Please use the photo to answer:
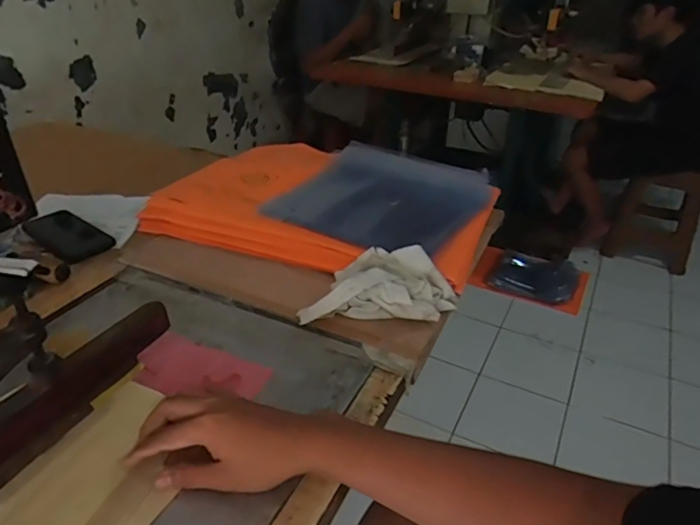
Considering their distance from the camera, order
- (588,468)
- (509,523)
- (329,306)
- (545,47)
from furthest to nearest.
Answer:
(545,47)
(588,468)
(329,306)
(509,523)

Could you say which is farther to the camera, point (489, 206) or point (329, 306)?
point (489, 206)

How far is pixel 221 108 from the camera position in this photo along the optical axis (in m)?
2.657

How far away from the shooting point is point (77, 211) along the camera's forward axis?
34.58 inches

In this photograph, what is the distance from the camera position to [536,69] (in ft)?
8.685

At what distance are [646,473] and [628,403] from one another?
23.6 centimetres

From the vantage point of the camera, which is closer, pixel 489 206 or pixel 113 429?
pixel 113 429

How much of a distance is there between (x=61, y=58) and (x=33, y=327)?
5.786 feet

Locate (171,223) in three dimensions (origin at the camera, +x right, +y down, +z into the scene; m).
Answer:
(-0.287, -0.063, 0.835)

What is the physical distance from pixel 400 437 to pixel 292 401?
0.426 feet

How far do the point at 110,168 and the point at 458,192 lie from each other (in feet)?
2.559

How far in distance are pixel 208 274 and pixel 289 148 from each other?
0.440 metres

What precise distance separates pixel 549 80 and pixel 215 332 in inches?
88.44

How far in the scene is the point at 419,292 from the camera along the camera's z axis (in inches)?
25.68

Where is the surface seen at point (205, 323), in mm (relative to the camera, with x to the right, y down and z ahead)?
(-183, 77, 657)

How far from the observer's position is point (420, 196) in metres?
0.924

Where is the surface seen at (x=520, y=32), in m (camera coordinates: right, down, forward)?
(0.843, -1.134, 2.557)

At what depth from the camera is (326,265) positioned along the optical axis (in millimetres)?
746

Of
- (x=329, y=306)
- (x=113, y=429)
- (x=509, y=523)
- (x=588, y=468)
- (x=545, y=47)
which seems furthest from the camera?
(x=545, y=47)

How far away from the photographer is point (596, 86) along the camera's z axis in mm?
2386

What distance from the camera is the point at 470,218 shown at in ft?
3.066

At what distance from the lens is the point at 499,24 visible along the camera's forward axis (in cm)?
231.2

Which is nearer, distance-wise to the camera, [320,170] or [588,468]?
[320,170]
